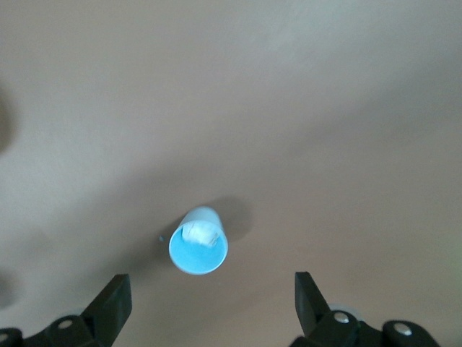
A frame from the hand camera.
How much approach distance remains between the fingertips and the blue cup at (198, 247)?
24.1 centimeters
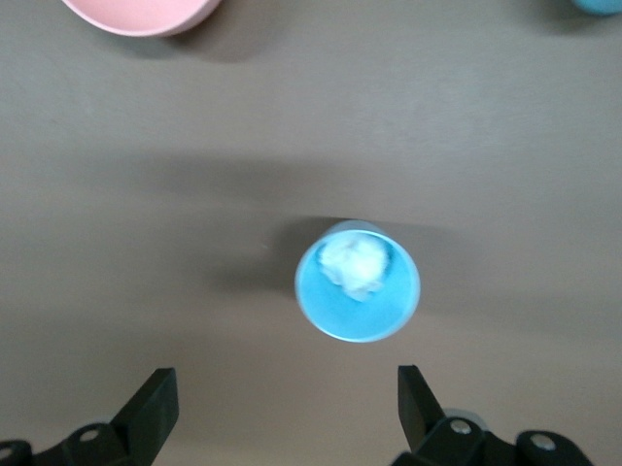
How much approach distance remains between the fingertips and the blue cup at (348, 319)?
10.7 centimeters
